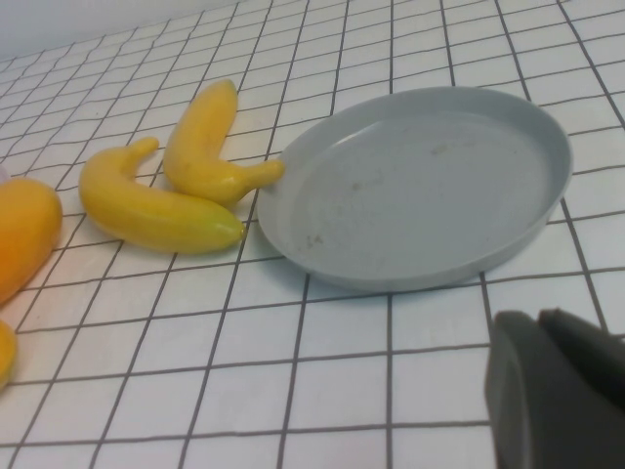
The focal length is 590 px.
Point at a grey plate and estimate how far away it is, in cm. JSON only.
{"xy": [420, 187], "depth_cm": 37.6}
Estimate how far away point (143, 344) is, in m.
0.347
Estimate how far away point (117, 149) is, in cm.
47.0
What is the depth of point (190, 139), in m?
0.436
